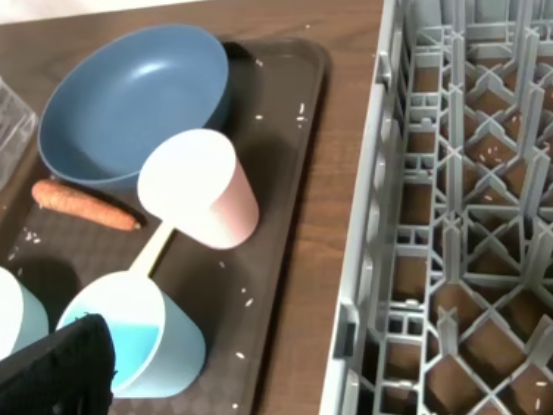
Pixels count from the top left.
Question: Suppose the carrot gets bumped leftward in the photo. Does that move it toward the centre?
1) no
2) yes
Answer: 1)

Question: If you push the carrot sideways from its left side, as seen from the camera, does it move away from the gripper or toward the gripper?
1) toward the gripper
2) away from the gripper
Answer: 1)

